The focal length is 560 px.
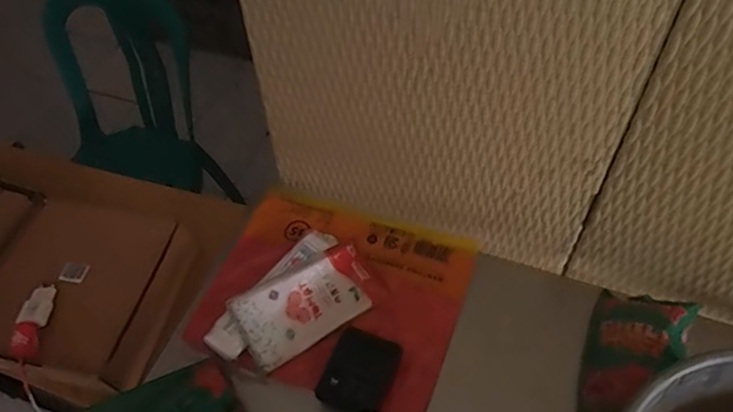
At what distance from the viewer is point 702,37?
0.550 meters

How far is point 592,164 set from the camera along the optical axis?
0.725 m

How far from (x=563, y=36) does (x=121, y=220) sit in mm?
723

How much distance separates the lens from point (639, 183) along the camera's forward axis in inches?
27.98

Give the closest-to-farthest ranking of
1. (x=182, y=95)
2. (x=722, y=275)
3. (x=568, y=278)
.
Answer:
(x=722, y=275) < (x=568, y=278) < (x=182, y=95)

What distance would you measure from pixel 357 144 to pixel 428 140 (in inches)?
4.55

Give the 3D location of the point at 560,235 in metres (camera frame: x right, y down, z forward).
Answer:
(0.292, 0.044, 0.841)

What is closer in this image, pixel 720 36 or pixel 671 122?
pixel 720 36

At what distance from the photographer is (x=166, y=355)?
31.99 inches

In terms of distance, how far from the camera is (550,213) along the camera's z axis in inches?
32.01

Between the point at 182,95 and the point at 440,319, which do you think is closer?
the point at 440,319

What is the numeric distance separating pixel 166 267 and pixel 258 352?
21.9 centimetres

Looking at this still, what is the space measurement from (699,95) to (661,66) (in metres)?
0.051

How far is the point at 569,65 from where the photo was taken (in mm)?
629

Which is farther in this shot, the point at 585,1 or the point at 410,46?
the point at 410,46

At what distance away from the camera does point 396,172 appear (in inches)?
33.88

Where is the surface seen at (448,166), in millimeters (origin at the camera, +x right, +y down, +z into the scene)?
(119, -57, 812)

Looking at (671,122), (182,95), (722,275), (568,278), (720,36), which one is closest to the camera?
(720,36)

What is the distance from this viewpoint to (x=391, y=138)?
809 mm

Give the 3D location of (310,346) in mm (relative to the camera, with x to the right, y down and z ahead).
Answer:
(-79, 198, 783)

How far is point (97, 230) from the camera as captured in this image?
919 millimetres

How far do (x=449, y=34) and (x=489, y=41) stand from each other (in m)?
0.047

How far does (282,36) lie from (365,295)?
1.257ft
